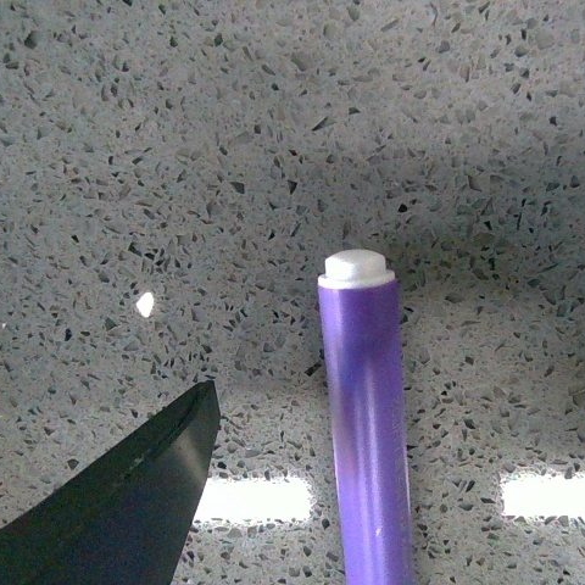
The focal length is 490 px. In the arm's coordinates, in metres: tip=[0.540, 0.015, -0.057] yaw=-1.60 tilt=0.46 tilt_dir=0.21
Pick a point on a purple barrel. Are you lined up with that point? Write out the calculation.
Purple barrel: at (366, 427)
Going straight down, the gripper lands at: (405, 402)
Error right in the picture ≈ -0.007 m
Error up in the picture ≈ -0.004 m
Picture right, in the arm's axes = (cos(yaw), sin(yaw)) = (cos(-1.60), sin(-1.60)) = (-0.029, -1.000)
Picture up, in the arm's axes = (-sin(yaw), cos(yaw)) = (1.000, -0.029)
Move = error right × picture right + error up × picture up = -0.007 × (-0.029, -1.000) + (-0.004) × (1.000, -0.029) = (-0.004, 0.007) m
New position = tip + move = (0.540, 0.015) + (-0.004, 0.007) = (0.536, 0.022) m
Distance to move = √((-0.004)² + 0.007²) = 0.008 m
Lined up (within 0.02 m)? 0.008 < 0.02, so yes
